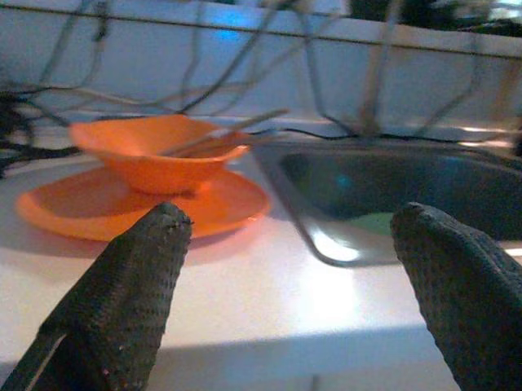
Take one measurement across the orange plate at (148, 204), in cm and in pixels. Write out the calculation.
Actual span: about 23.1 cm
Edges: (17, 204), (268, 204)
Span in pixels = 268 - 17 = 251 px
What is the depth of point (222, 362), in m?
0.207
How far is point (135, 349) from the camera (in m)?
0.066
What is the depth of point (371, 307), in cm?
24.4
